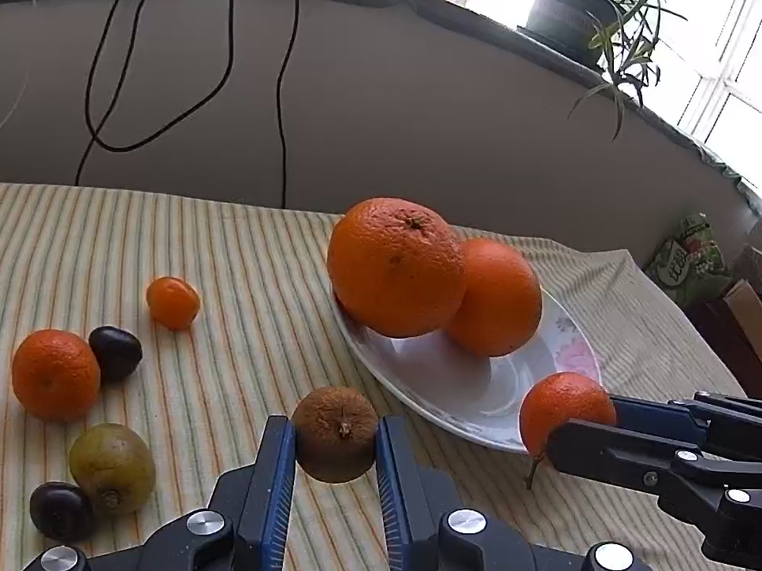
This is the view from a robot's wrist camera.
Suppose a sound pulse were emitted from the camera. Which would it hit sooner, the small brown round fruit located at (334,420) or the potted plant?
the small brown round fruit
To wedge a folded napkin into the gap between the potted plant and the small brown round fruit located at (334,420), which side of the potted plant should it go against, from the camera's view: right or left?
left
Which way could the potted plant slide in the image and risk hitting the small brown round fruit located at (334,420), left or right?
left
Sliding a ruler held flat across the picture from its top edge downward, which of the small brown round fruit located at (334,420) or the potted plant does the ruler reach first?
the potted plant
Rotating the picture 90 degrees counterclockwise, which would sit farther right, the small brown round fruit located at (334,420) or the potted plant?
the small brown round fruit
